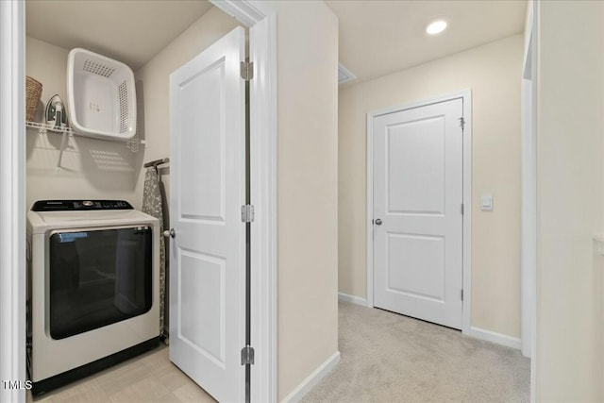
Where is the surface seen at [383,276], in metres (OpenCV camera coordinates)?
(0.84, 0.76, 2.80)

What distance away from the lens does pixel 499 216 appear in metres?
2.16

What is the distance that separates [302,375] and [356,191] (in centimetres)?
191

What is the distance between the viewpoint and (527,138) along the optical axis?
76.9 inches

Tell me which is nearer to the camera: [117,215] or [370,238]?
[117,215]

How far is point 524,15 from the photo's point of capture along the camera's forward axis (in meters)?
1.86

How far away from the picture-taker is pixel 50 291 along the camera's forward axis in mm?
1589

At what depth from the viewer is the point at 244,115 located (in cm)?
139

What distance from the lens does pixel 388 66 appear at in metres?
2.61

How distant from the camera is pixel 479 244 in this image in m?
2.26

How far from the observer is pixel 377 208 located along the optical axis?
285 centimetres

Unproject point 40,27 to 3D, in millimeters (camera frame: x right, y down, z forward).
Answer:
(-1939, -1286, 2023)

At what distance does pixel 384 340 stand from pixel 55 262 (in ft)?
7.58

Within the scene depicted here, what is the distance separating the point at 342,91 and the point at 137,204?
2447mm

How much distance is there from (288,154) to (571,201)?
1.25 meters

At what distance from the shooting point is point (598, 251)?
105 centimetres

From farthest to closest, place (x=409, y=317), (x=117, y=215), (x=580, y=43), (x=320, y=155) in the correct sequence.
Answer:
(x=409, y=317) → (x=117, y=215) → (x=320, y=155) → (x=580, y=43)

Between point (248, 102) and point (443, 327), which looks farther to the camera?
point (443, 327)

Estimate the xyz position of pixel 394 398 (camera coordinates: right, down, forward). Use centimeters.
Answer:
(51, 110, 153)

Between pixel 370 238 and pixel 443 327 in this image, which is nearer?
pixel 443 327

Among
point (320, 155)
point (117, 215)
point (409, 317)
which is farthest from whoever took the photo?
point (409, 317)

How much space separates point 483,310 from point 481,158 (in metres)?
1.25

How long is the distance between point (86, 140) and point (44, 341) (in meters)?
1.62
